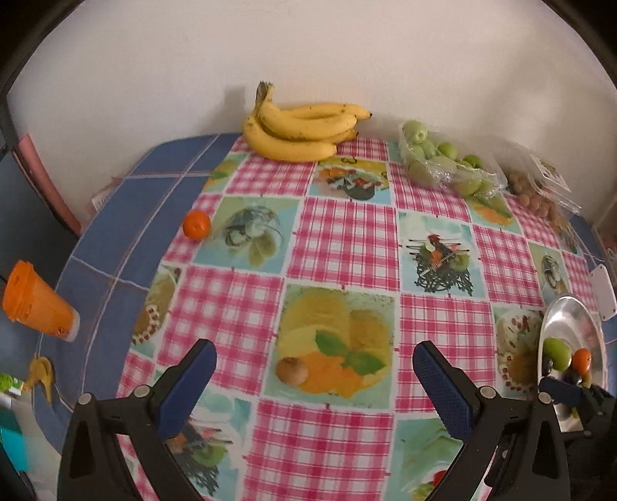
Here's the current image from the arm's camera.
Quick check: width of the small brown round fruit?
It measures about 0.027 m.
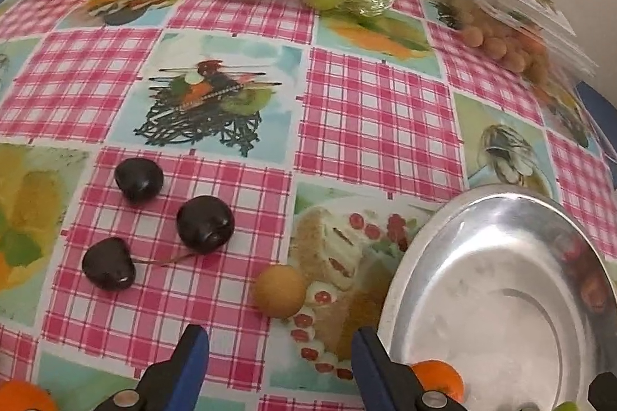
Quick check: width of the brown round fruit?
It measures about 0.025 m.
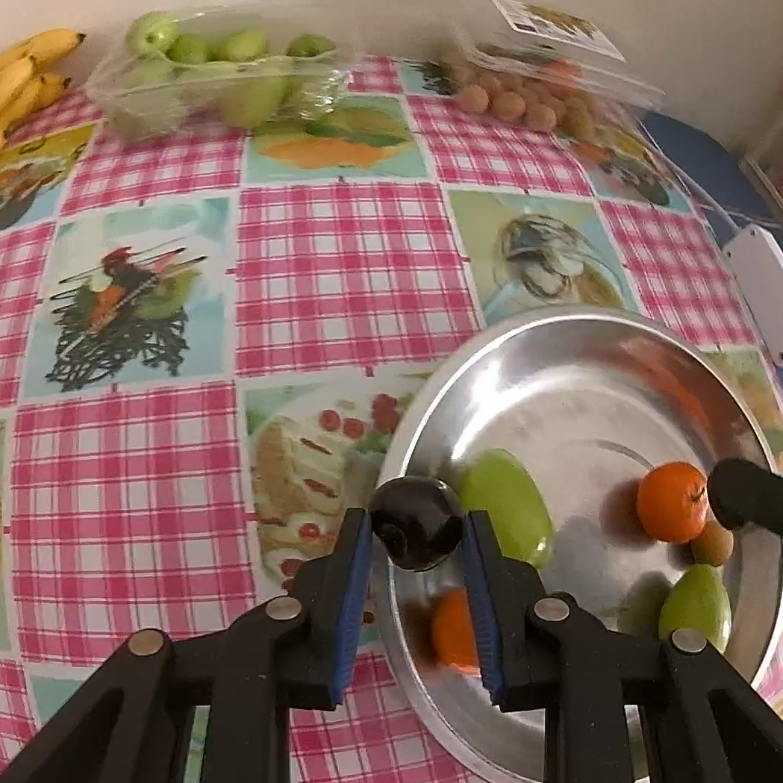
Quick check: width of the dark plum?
It measures about 0.024 m.
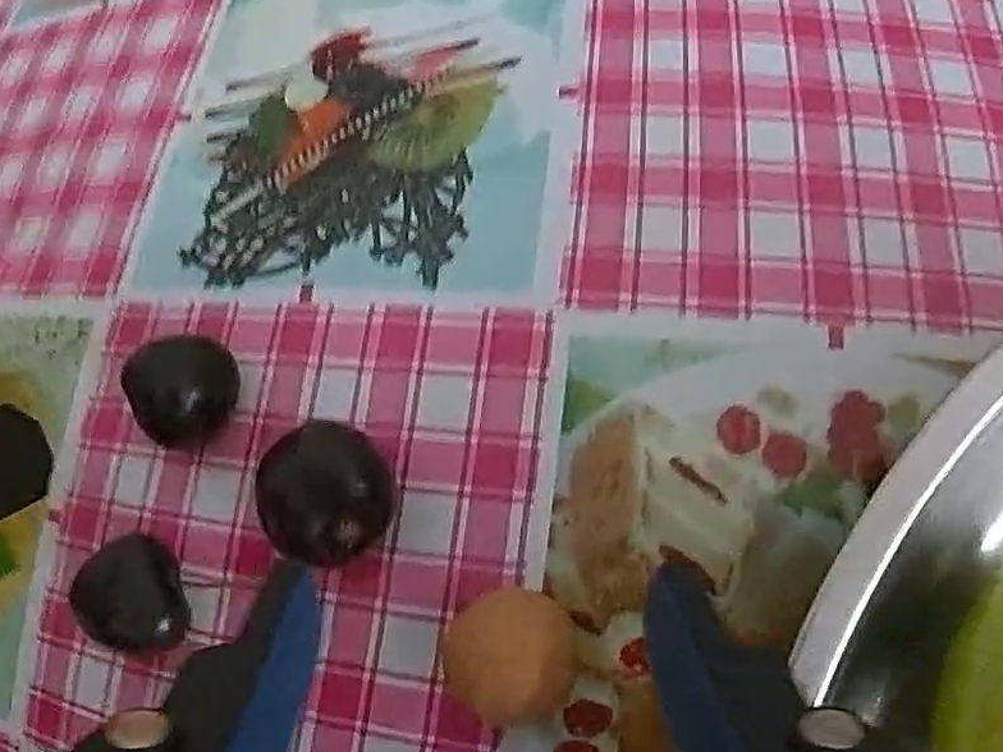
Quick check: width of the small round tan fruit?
It measures about 0.025 m.
